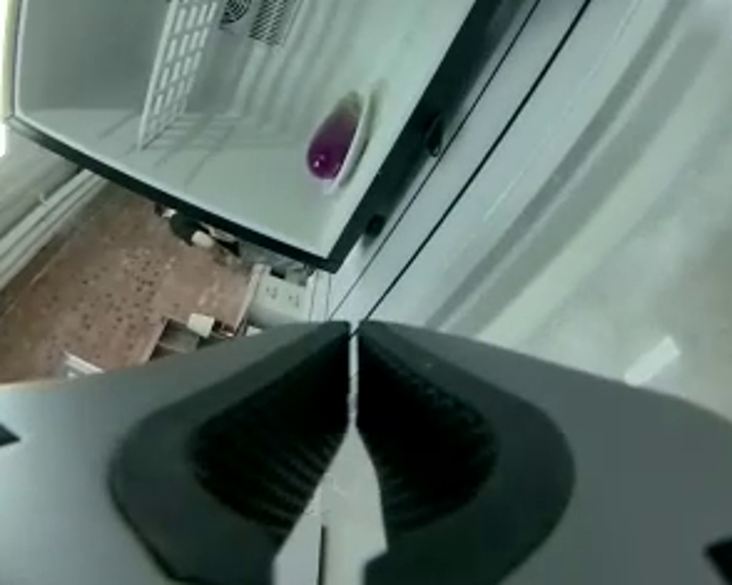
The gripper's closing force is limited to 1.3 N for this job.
The point at 222,13 is how far from the camera? Roughly is fine. Say it as you would aloud. Thirty-nine centimetres
The point at 653,190 further away than the eggplant seen at 334,140? Nope
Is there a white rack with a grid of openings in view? Yes, a white rack with a grid of openings is in view.
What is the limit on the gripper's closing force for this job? The closing force is limited to 1.3 N.
Which is farther away in this picture, the point at 412,262 or the point at 110,265? The point at 110,265
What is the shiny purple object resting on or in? A small white dish
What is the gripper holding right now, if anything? The gripper isn't holding anything.
